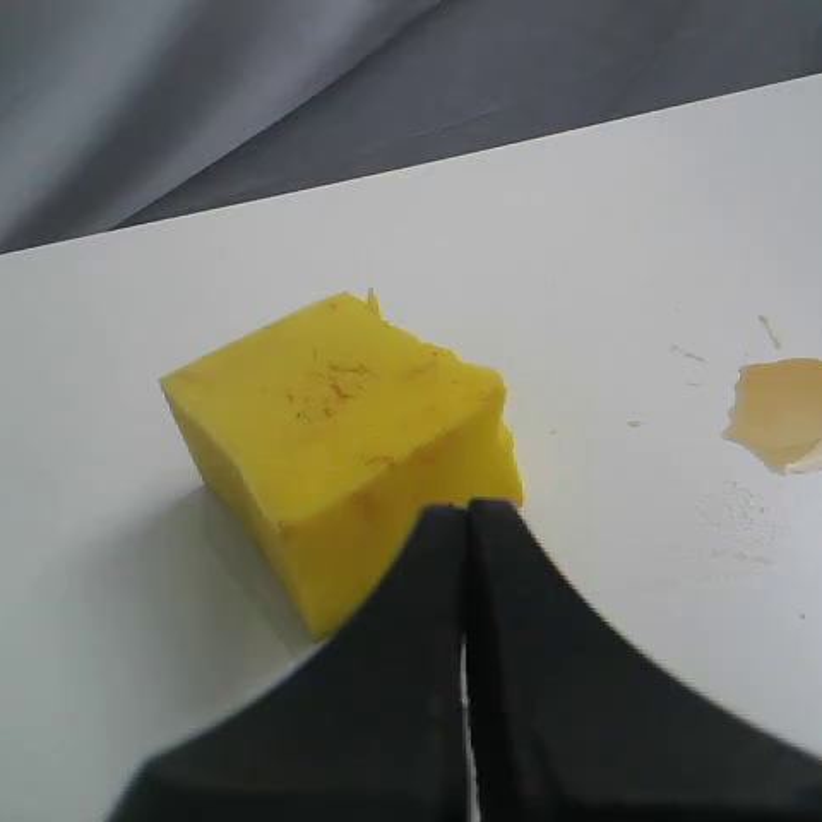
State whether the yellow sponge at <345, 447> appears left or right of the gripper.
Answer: Left.
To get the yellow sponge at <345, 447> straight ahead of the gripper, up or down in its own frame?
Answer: Down.
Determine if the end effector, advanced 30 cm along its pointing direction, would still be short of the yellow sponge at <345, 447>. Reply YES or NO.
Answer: NO.
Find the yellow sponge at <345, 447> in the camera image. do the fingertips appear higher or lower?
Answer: Lower.
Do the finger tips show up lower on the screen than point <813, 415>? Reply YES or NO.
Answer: YES.
